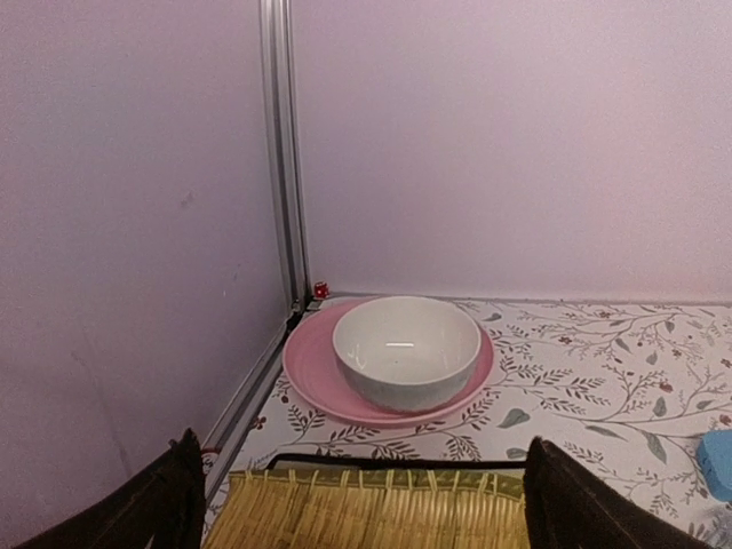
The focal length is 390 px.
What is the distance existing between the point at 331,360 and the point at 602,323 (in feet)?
1.075

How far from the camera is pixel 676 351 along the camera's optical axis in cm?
34.1

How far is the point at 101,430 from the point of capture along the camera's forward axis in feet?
0.686

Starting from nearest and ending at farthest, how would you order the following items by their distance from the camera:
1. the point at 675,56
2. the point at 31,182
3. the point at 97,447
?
the point at 31,182 < the point at 97,447 < the point at 675,56

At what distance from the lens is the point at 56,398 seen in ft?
0.576

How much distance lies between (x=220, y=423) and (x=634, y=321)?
0.498 meters

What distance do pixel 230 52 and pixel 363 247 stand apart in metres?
0.298

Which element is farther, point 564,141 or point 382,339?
point 564,141

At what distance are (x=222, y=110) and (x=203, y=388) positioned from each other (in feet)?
0.884

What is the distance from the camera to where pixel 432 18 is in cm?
38.8

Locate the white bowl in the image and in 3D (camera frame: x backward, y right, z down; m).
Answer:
(406,349), at (-0.336, 0.038, 0.070)

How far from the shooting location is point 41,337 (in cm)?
16.9

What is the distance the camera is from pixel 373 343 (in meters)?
0.329

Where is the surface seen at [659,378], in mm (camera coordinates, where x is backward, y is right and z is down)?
(-309, 302, 111)

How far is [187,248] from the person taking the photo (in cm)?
31.3

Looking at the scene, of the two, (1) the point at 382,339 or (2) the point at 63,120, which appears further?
(1) the point at 382,339

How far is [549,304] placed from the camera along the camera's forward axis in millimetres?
460

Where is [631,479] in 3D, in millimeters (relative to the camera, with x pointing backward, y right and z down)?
(-214, 201, 157)
